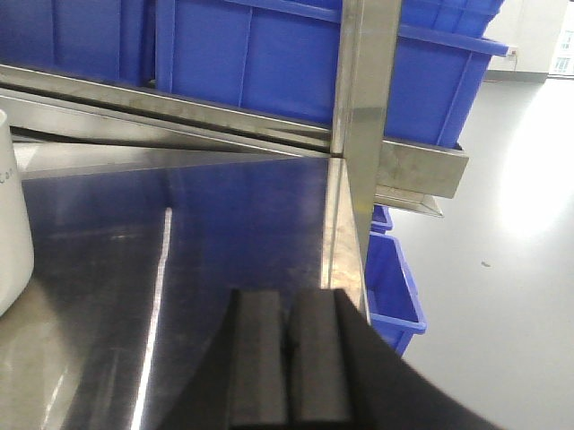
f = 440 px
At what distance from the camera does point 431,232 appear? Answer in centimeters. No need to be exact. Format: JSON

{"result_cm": 210}

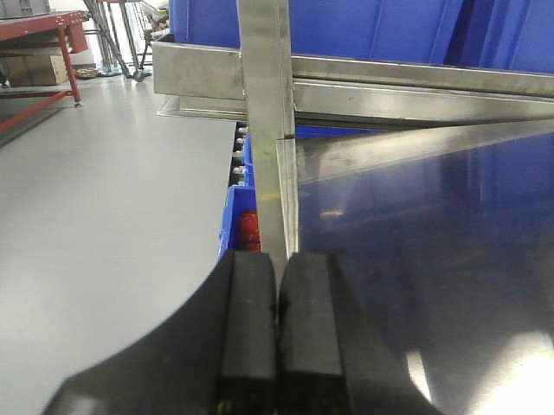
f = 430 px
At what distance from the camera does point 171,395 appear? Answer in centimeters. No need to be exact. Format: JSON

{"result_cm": 6}

